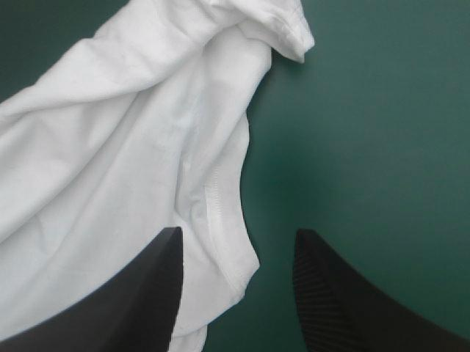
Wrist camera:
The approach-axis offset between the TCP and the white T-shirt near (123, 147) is 14 centimeters.
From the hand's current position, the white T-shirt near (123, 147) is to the left.
